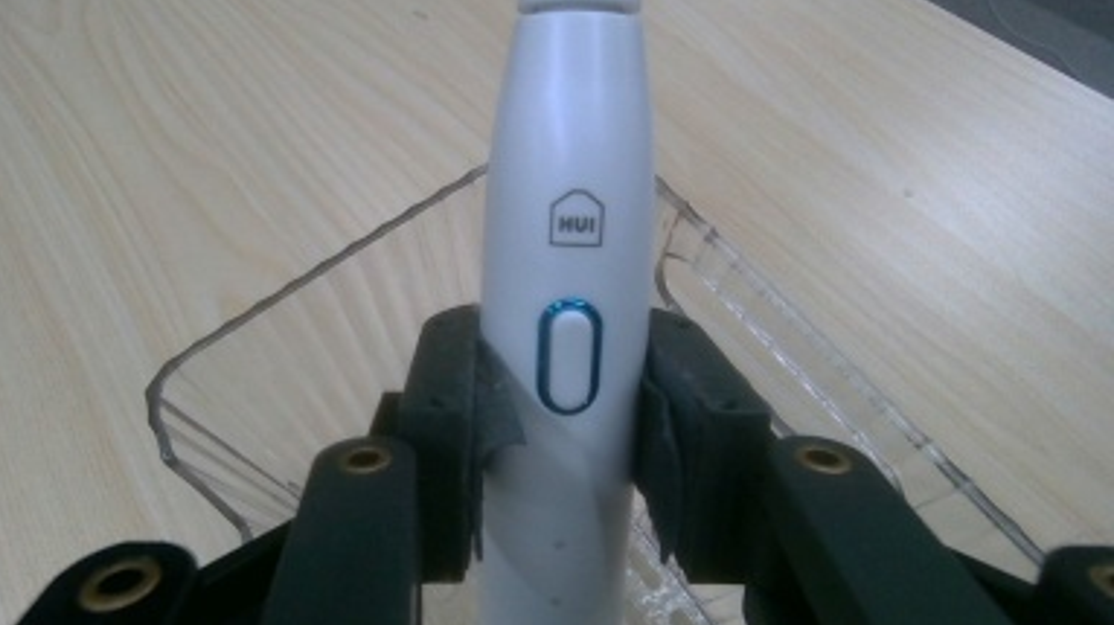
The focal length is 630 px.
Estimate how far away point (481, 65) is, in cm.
29.7
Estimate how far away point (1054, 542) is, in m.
0.19
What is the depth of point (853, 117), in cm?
27.5
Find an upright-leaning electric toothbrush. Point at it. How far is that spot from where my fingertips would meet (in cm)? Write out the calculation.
Where the fingertips would meet: at (546, 350), depth ~ 11.2 cm
Upright-leaning electric toothbrush: at (571, 190), depth ~ 8.1 cm
Forward = object depth - fingertip depth = 8.1 - 11.2 = -3.1 cm
Right of the fingertips ~ 0.1 cm
Down from the fingertips ~ -2.2 cm
Distance = sqrt(forward**2 + right**2 + down**2) = sqrt((-3.1)**2 + 0.1**2 + (-2.2)**2) = 3.8 cm
